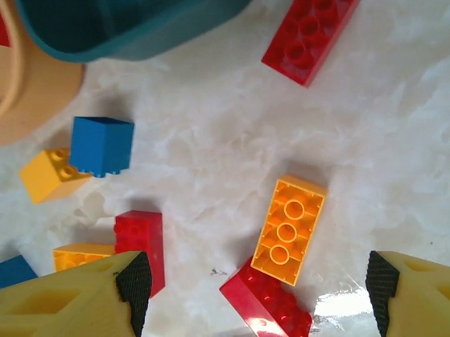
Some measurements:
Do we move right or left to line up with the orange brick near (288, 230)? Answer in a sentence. From the hand's current position, the orange brick near (288, 230) is to the right.
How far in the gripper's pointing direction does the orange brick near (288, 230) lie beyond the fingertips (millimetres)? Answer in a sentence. To be level with the orange brick near (288, 230), the gripper must still advance 94 millimetres.
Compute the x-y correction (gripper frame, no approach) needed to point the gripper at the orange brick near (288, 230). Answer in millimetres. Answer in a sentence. The alignment correction needed for the orange brick near (288, 230) in gripper coordinates is 20 millimetres right and 66 millimetres down.
